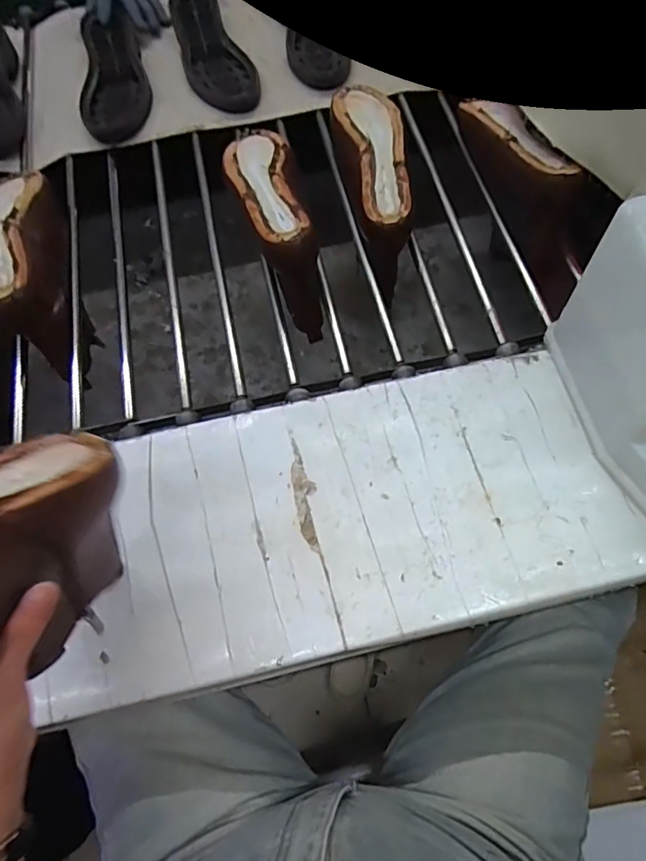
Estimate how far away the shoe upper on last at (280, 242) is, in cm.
62.1
